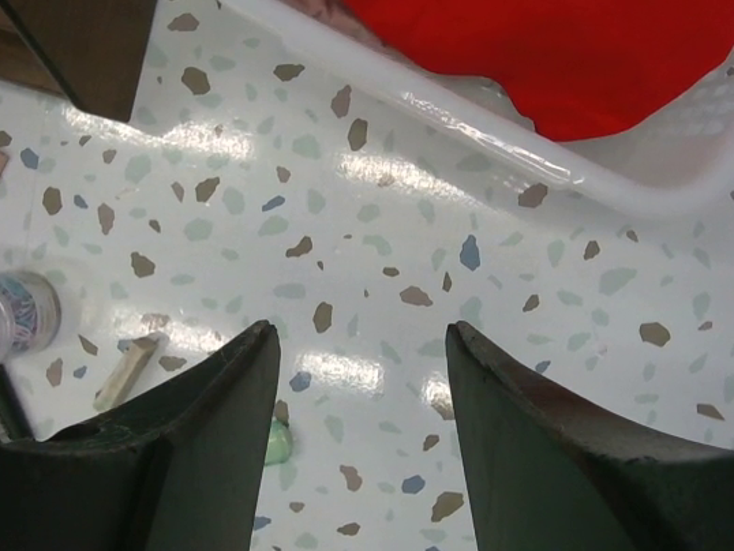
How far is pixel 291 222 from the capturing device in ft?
1.145

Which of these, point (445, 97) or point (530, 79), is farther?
point (530, 79)

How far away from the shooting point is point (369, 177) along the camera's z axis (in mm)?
341

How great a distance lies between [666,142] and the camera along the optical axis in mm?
260

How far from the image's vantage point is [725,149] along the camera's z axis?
22.3cm

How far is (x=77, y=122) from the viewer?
1.172 ft

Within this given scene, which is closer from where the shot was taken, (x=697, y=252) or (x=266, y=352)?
(x=266, y=352)

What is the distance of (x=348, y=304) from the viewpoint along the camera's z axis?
1.148 feet

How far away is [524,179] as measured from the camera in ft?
1.090

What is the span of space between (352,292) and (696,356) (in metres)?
0.218

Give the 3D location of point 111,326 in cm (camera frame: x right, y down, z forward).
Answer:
(-17.6, 3.5, 36.8)

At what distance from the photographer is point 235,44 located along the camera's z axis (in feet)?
1.123

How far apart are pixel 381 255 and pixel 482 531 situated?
24.8 cm

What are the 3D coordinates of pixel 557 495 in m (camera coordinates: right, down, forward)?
(0.022, 0.026, 0.064)

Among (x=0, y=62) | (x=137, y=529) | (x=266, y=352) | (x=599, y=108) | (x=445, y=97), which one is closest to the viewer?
(x=137, y=529)

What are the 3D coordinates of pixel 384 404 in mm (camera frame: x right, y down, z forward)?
(11, 84, 353)

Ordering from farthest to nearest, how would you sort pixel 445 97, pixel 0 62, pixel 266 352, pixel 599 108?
pixel 0 62 → pixel 599 108 → pixel 445 97 → pixel 266 352

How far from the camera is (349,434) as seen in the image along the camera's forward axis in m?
0.357

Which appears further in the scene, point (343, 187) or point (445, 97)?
point (343, 187)

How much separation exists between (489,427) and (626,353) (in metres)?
0.277

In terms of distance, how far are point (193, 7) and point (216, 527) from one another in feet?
1.130

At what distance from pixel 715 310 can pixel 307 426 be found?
26.8 centimetres

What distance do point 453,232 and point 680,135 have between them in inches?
5.29
